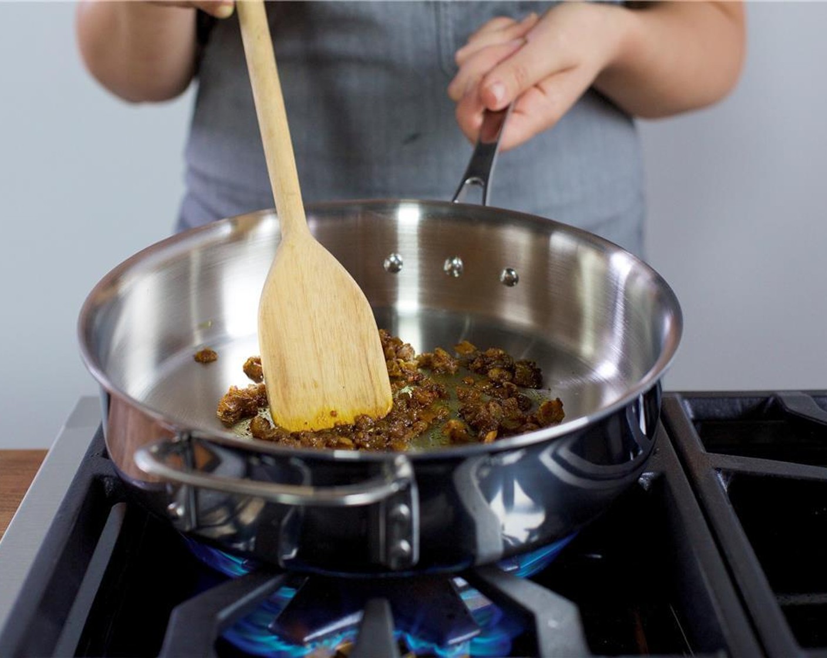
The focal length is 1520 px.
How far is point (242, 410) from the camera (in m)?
0.806
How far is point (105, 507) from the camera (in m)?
0.731
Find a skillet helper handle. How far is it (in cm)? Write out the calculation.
Pixel: (366, 492)
Opposite edges: (133, 457), (419, 520)
Span in pixels = √((419 - 133)² + (520 - 457)²) = 293 px
Real span ≈ 11.9 cm
Distance from the camera = focal length · real span / span in pixels = 1520 · 11.9 / 293 = 61.7 cm
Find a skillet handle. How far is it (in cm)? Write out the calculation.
Pixel: (275, 491)
Opposite edges: (137, 463), (414, 486)
Span in pixels = √((414 - 137)² + (486 - 463)²) = 278 px
Real span ≈ 11.0 cm
Distance from the camera = focal length · real span / span in pixels = 1520 · 11.0 / 278 = 60.1 cm
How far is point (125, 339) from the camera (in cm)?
80.8
